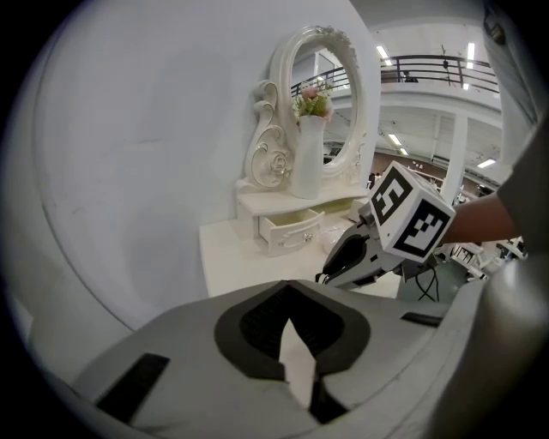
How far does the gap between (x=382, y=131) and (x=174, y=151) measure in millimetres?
4903

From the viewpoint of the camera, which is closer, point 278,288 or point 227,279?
point 278,288

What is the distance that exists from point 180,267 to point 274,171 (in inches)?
17.86

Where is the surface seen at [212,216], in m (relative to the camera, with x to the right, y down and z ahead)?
(-0.221, 0.001, 0.375)

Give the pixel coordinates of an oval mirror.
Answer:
[330, 104]

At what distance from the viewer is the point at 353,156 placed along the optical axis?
23.58 inches

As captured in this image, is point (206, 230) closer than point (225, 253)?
No

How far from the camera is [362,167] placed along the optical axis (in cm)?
72.0

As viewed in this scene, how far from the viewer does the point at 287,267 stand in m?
0.260

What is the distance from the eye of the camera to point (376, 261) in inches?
5.21

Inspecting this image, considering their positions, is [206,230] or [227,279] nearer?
[227,279]

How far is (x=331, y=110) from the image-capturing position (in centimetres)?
29.0

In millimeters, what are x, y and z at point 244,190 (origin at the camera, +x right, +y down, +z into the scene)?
(-115, -75, 368)

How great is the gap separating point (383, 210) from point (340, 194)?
42.1 centimetres

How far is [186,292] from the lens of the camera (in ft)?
1.315

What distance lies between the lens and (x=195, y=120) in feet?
0.815

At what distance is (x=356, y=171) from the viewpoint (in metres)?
0.664

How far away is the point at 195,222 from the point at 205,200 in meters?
0.077
